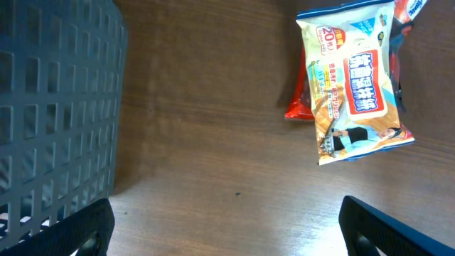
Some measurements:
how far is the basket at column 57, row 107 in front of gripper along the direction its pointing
140 mm in the pointing direction.
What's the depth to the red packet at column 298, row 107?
Its depth is about 360 mm.
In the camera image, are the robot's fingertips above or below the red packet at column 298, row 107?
In the camera image, the robot's fingertips are below the red packet at column 298, row 107.
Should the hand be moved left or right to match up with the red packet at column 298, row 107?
Hmm, right.
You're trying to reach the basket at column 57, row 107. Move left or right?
My answer: left.
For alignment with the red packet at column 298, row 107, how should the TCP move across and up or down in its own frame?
Move 110 mm to the right and 56 mm down.
